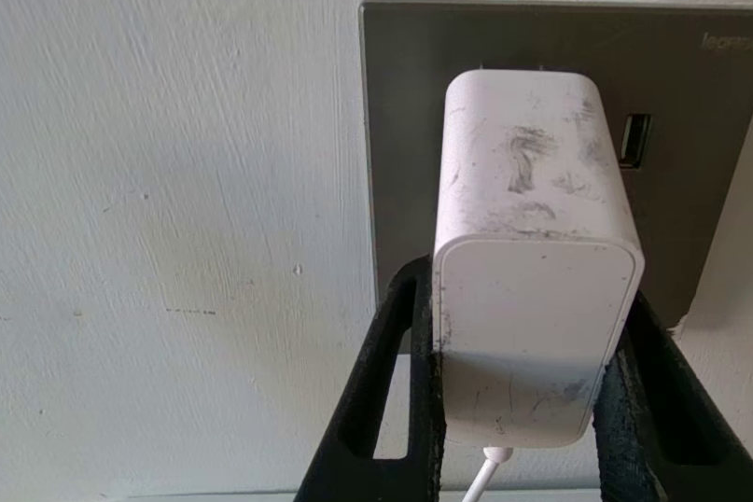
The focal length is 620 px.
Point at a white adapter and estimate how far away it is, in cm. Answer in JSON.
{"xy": [537, 257], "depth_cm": 8.8}
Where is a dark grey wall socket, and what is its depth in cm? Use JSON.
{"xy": [675, 60], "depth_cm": 12.9}
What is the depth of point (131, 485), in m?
0.206
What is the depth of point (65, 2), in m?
0.119
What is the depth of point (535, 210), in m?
0.089
